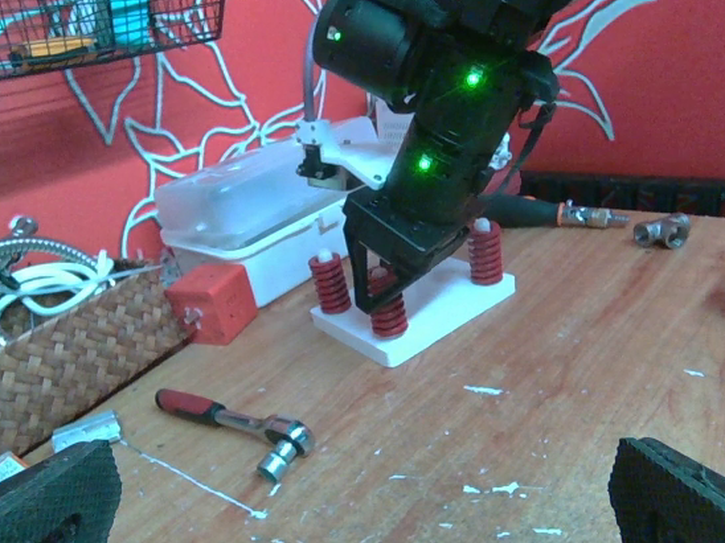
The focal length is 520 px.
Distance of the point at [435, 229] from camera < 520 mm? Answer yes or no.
yes
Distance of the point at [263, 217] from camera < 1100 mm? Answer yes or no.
yes
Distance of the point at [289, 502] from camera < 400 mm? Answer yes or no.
yes
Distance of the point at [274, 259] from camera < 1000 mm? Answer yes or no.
yes
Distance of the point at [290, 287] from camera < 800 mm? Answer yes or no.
yes
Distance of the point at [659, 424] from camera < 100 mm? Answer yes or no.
no
